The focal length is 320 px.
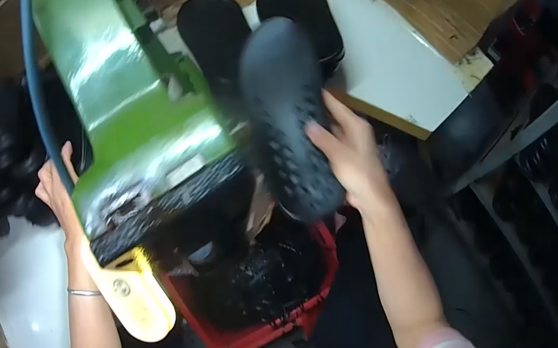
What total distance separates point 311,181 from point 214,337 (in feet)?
2.623

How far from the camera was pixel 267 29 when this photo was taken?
1.256ft

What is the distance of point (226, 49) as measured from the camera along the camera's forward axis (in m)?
0.534

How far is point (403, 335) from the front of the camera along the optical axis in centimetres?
37.2

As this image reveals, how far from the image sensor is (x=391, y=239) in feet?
1.125

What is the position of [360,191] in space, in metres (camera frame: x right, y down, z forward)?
(0.086, 0.019, 0.332)

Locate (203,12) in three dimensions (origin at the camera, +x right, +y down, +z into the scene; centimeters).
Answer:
(-13.8, -29.8, 53.0)

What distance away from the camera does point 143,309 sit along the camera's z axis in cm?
17.4

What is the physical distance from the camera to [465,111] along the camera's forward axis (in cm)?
132.2

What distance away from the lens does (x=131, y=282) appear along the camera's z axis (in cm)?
17.3

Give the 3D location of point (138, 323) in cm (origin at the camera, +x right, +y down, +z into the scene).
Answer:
(-8.5, 9.7, 17.3)

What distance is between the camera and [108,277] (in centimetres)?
17.2

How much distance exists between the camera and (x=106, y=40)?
0.533 feet

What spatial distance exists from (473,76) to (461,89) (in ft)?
0.180
